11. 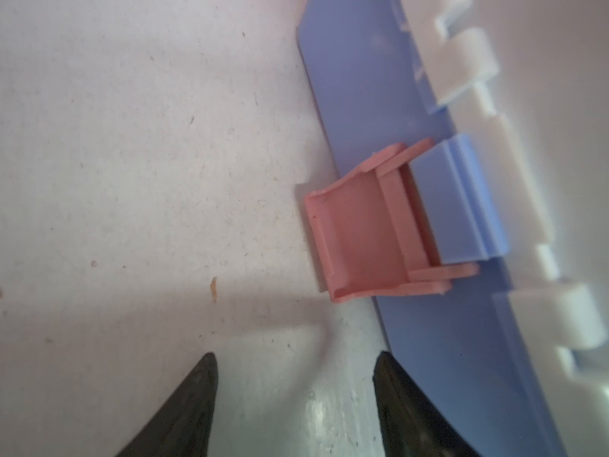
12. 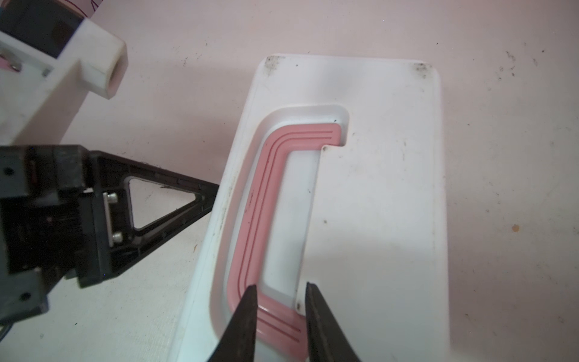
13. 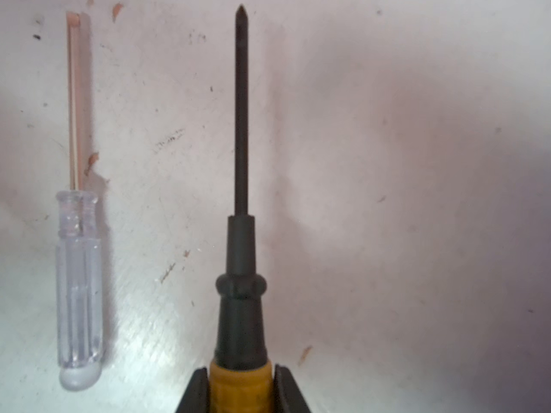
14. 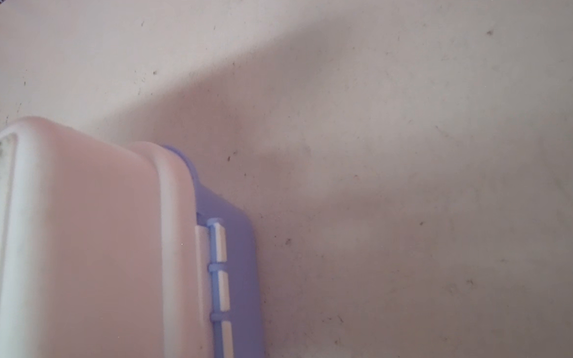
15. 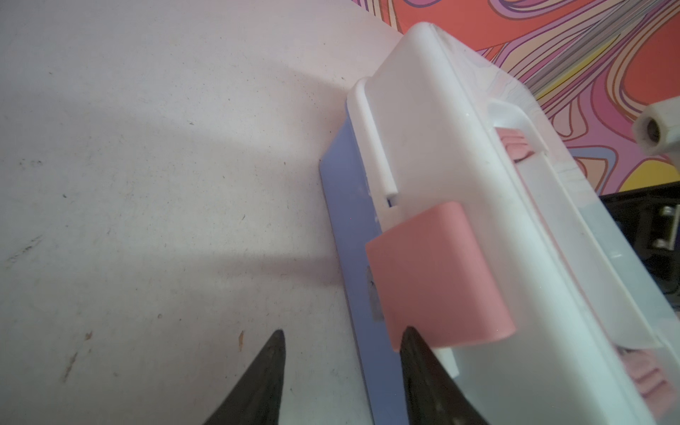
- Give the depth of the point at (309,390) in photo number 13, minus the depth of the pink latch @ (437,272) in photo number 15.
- 33mm
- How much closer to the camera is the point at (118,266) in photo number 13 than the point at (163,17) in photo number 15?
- 84mm
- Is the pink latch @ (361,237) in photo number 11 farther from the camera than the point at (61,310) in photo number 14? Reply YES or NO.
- YES
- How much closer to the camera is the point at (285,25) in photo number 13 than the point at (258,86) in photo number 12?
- 34mm
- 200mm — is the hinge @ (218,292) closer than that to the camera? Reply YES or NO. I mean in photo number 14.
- YES
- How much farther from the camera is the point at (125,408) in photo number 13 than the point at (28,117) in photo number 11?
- 25mm
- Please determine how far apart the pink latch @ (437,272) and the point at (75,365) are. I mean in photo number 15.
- 158mm
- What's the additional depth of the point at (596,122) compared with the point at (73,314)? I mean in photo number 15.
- 442mm
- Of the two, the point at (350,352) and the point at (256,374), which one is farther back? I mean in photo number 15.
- The point at (350,352)
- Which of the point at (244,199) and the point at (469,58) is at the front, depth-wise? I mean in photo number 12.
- The point at (244,199)
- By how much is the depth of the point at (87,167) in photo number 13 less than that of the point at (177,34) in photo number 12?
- 286mm
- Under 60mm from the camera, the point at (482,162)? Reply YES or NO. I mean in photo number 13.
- NO
